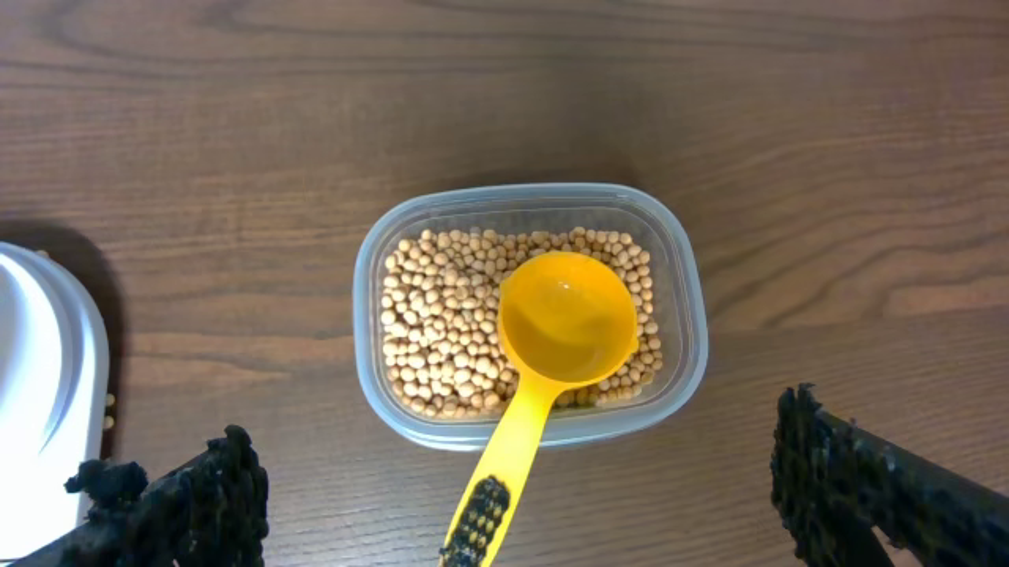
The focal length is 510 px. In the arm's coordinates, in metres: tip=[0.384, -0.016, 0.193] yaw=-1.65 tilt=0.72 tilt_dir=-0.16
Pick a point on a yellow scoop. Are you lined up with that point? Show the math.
Yellow scoop: pixel (565, 314)
Where the gripper would land, going straight down: (479, 447)
Offset right in the image ≈ 0.041 m
Offset up in the image ≈ 0.061 m
Image right, in the arm's axes = (cos(yaw), sin(yaw)) = (cos(-1.65), sin(-1.65)) = (-0.079, -0.997)
Image up, in the arm's axes = (-sin(yaw), cos(yaw)) = (0.997, -0.079)
Move = offset right × image right + offset up × image up = 0.041 × (-0.079, -0.997) + 0.061 × (0.997, -0.079) = (0.058, -0.046) m
Goal = tip + move = (0.384, -0.016) + (0.058, -0.046) = (0.442, -0.062) m
Distance to move = √(0.058² + (-0.046)²) = 0.074 m
Lined up (within 0.02 m)? 0.074 ≥ 0.02, so no
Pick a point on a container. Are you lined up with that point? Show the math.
Container: pixel (555, 207)
Where the gripper would land, going straight down: (479, 447)
Offset right in the image ≈ 0.037 m
Offset up in the image ≈ 0.115 m
Image right, in the arm's axes = (cos(yaw), sin(yaw)) = (cos(-1.65), sin(-1.65)) = (-0.079, -0.997)
Image up, in the arm's axes = (-sin(yaw), cos(yaw)) = (0.997, -0.079)
Move = offset right × image right + offset up × image up = 0.037 × (-0.079, -0.997) + 0.115 × (0.997, -0.079) = (0.112, -0.046) m
Goal = tip + move = (0.384, -0.016) + (0.112, -0.046) = (0.496, -0.062) m
Distance to move = √(0.112² + (-0.046)²) = 0.121 m
Lined up (within 0.02 m)? 0.121 ≥ 0.02, so no
